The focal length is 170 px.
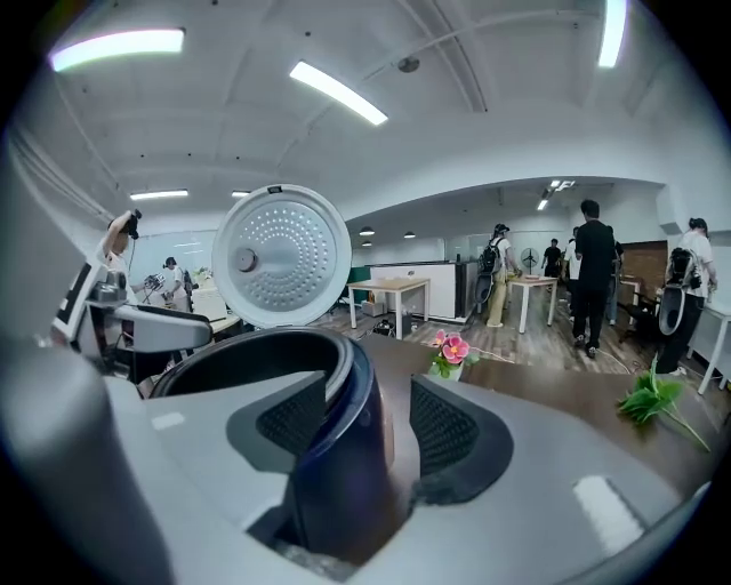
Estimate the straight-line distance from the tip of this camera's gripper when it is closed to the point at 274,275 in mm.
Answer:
263

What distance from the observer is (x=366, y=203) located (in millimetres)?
3389

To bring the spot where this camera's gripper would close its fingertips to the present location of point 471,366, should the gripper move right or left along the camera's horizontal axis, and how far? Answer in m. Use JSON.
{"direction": "right", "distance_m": 0.314}

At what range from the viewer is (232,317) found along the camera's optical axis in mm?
1207

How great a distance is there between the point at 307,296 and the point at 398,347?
17.00 inches

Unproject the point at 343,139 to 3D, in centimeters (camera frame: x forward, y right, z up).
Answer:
(276.2, -48.2, 297.8)

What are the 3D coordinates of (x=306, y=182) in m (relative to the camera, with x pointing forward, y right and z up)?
(4.211, -1.697, 3.020)

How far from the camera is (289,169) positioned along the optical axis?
3.52 m

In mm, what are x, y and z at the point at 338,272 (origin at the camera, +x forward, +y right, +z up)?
(306, -52, 32)

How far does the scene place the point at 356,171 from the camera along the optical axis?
10.938 ft

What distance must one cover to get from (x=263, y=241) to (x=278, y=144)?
13.122 feet

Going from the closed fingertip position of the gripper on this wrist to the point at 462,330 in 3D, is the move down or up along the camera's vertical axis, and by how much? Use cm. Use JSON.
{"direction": "down", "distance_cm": 52.9}

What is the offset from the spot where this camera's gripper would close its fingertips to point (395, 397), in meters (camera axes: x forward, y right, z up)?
(0.267, 0.074, -0.203)

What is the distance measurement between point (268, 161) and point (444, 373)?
4.76 metres

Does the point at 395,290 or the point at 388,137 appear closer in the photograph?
the point at 395,290

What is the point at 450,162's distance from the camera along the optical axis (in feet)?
7.05

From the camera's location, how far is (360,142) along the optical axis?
9.504 feet

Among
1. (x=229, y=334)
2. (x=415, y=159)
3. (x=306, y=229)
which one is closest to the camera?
(x=306, y=229)

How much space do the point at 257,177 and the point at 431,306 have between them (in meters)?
5.01

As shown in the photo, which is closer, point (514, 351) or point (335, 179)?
point (514, 351)

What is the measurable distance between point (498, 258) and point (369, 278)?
2386 mm

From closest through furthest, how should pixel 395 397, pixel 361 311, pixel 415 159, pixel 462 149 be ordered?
pixel 395 397 → pixel 462 149 → pixel 415 159 → pixel 361 311

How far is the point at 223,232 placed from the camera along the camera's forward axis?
26.2cm

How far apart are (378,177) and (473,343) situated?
10.772 ft

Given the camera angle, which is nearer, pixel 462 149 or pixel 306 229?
pixel 306 229

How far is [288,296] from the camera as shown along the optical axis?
30.2cm

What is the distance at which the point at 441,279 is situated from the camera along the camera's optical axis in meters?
2.60
